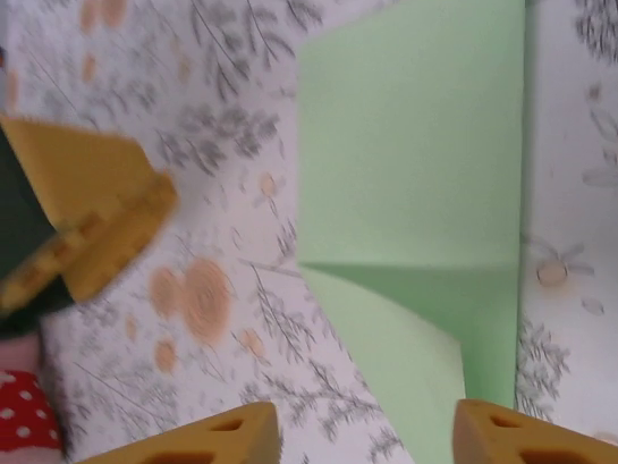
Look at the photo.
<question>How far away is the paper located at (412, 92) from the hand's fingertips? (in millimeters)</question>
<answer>119</answer>
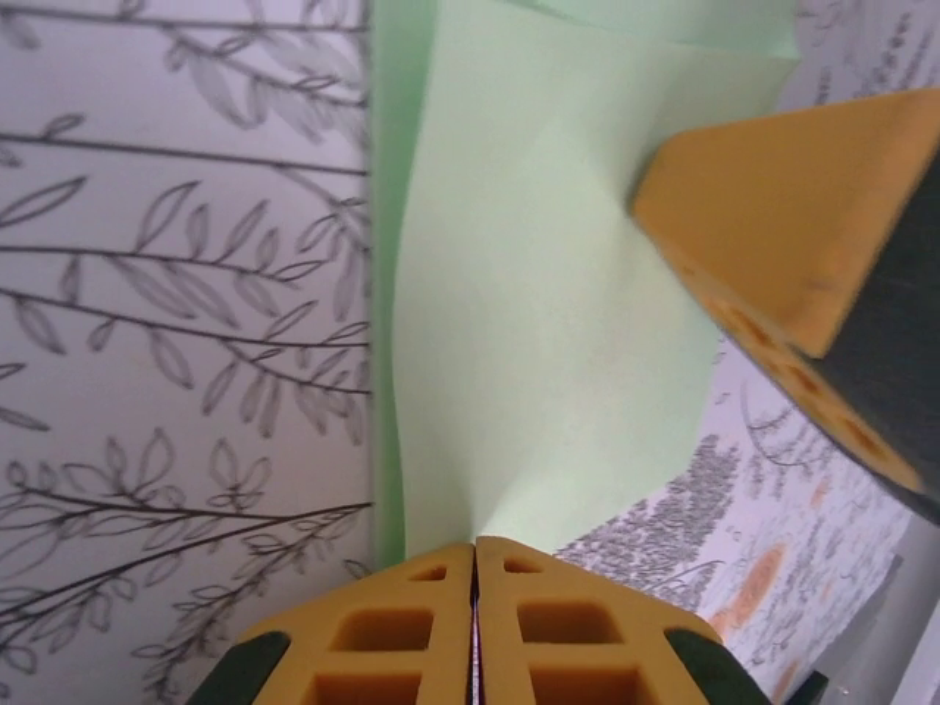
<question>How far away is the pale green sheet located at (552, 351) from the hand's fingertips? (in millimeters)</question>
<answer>38</answer>
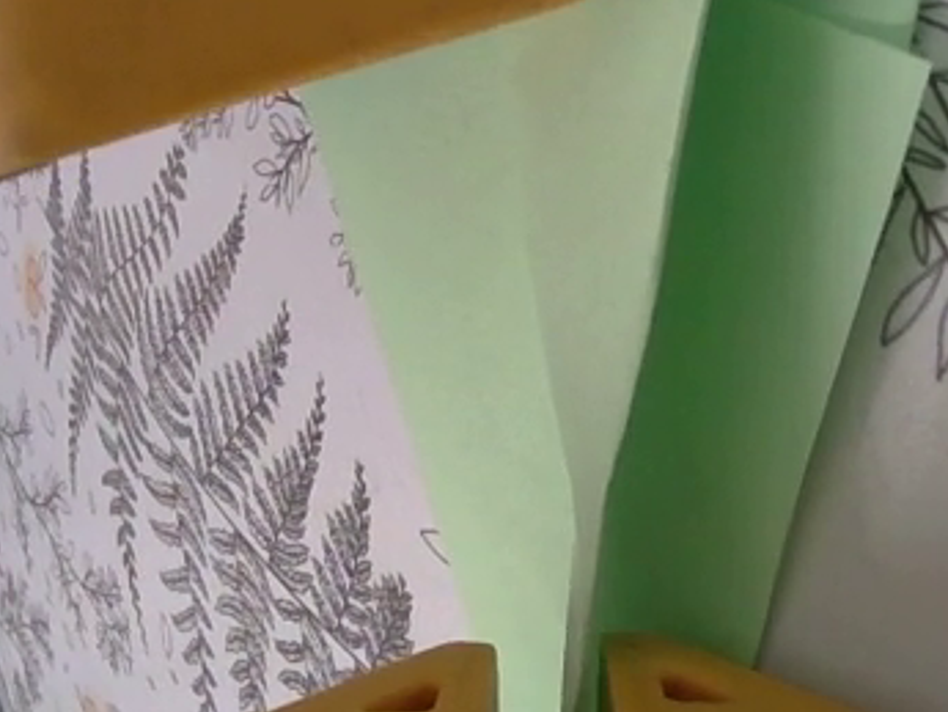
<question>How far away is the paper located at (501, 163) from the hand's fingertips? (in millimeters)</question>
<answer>48</answer>
